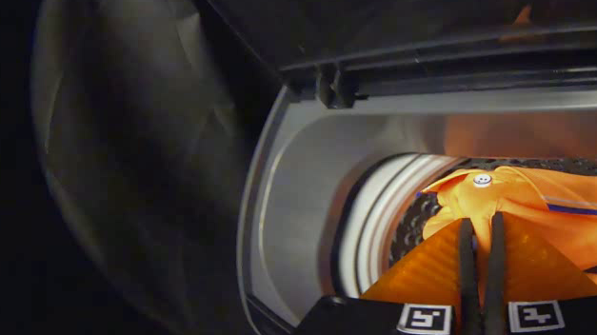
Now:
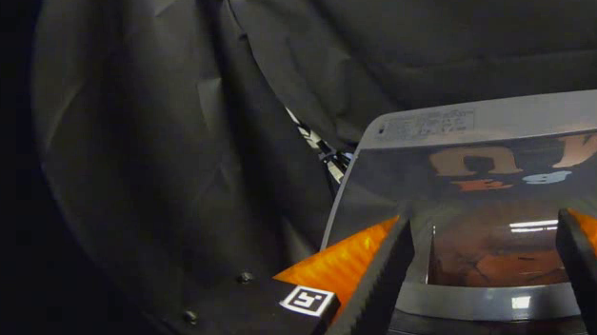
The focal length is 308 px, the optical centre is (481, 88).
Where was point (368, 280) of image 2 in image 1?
on the gripper
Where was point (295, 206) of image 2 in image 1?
hidden
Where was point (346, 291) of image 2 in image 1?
on the gripper
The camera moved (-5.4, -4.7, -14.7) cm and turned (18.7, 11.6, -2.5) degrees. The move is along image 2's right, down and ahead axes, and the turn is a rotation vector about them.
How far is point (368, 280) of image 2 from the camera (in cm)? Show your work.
Same point in image 1: it moves with the camera, so can't triangulate
Depth by eye: about 8.5 cm
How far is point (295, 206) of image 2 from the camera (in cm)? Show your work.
Same point in image 1: hidden, so can't triangulate
Depth by eye: about 65.3 cm
